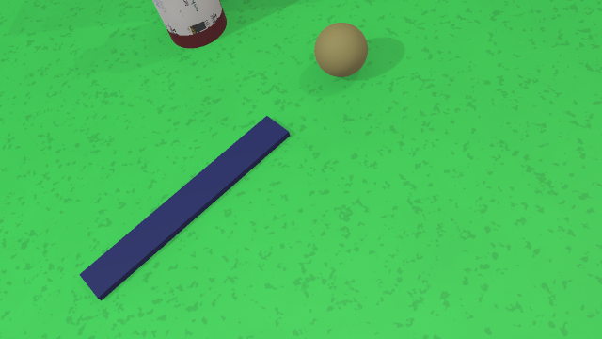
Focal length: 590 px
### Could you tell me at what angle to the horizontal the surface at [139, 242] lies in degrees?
0

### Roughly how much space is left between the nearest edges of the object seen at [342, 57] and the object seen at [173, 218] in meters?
0.053

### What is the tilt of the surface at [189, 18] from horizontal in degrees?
90

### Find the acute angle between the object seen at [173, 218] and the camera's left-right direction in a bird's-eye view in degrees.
44

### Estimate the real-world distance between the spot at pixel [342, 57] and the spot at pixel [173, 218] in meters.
0.164

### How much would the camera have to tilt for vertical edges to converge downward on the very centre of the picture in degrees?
36

